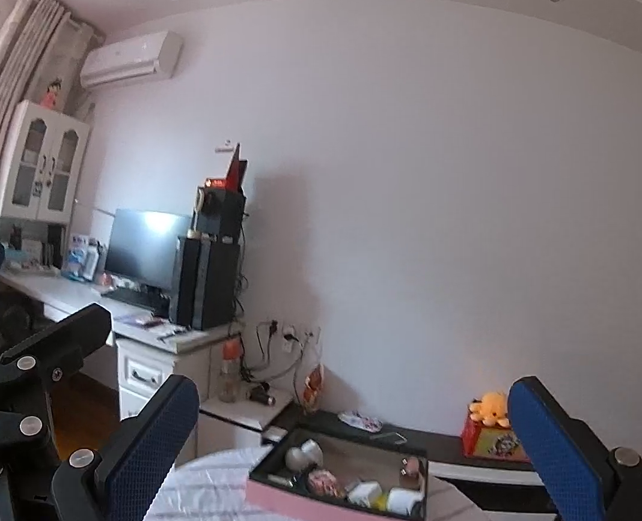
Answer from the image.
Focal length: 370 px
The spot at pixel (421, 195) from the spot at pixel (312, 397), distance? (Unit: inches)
About 39.2in
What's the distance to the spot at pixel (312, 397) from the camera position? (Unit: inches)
About 59.9in
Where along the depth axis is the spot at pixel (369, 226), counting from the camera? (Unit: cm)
About 161.0cm
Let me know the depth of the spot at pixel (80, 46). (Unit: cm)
About 197.9cm
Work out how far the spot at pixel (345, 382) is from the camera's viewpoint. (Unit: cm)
About 159.5cm
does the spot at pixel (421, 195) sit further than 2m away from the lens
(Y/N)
N
